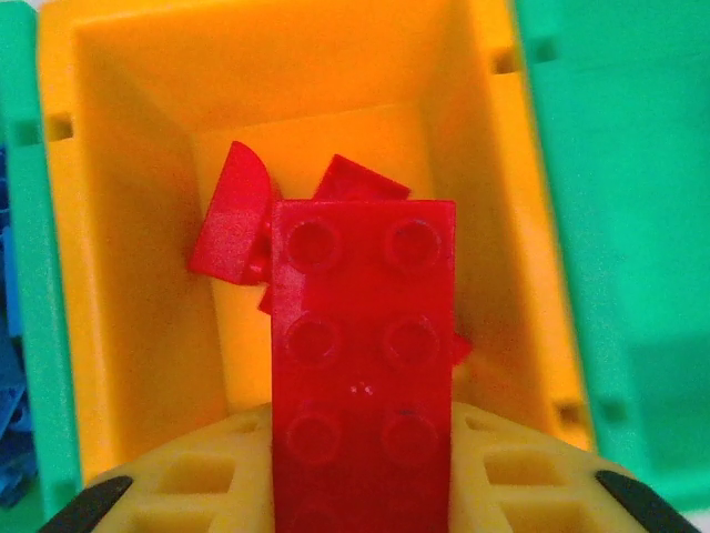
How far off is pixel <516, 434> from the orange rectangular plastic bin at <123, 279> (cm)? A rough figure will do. ~10 centimeters.
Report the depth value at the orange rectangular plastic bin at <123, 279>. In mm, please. ~114 millimeters.
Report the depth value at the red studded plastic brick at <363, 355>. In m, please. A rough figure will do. ~0.07 meters.
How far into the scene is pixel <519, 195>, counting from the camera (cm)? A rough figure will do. ~11 centimeters.
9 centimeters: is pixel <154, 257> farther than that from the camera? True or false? True.
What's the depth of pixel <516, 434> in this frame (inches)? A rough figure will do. ~3 inches.
